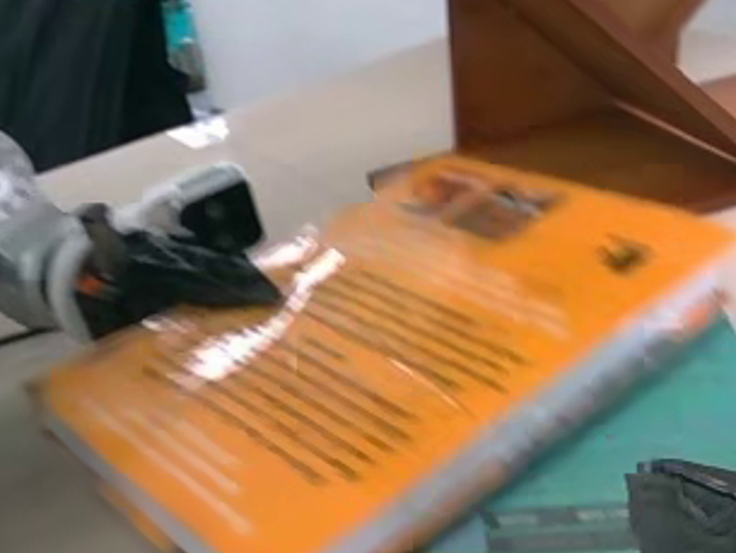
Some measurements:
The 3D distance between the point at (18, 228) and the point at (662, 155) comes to 36.8 cm.
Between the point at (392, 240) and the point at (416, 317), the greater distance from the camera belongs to the point at (392, 240).
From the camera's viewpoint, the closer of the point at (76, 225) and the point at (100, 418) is the point at (100, 418).
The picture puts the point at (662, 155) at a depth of 59.0 cm.
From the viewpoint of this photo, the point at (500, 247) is 42.6 cm away.
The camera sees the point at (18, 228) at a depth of 42.5 cm.
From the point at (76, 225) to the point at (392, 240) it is 14.5 cm.
